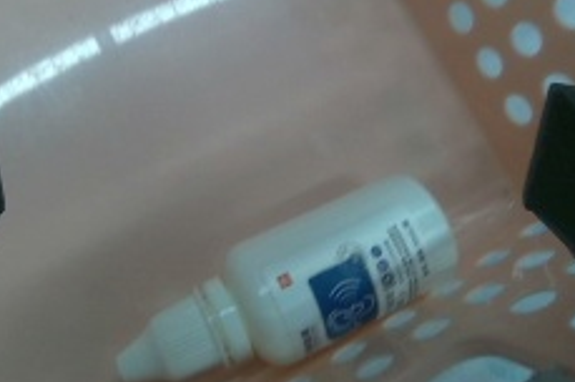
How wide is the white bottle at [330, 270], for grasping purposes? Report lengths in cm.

Probably around 2.8 centimeters.

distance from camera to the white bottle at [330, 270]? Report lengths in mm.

Depth: 122 millimeters.

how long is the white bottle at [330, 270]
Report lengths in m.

Roughly 0.085 meters at its longest.

